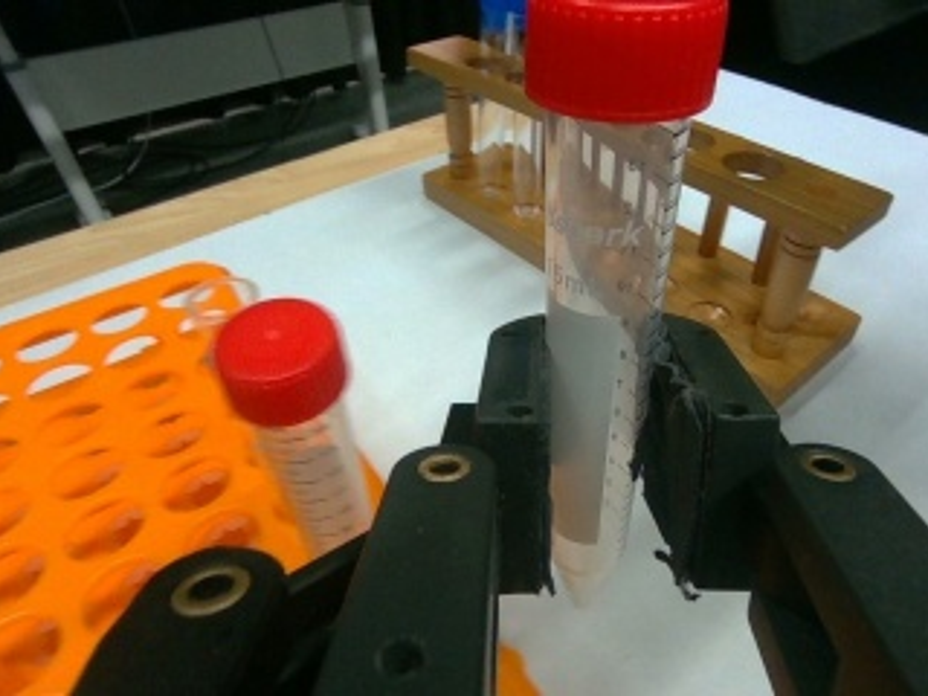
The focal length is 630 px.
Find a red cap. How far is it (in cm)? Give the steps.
Pixel: (622, 53)
Edges: (526, 60), (720, 60)
Size in the image = 720 - 526 = 194 px
Actual size ~ 1.8 cm
Depth = focal length * actual size / size in the image = 630 * 1.8 / 194 = 5.8 cm
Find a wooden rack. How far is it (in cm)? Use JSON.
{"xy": [784, 326], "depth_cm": 24.5}
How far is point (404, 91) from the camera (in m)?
2.20
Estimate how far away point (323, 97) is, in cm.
210.3
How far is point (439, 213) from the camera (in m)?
0.37
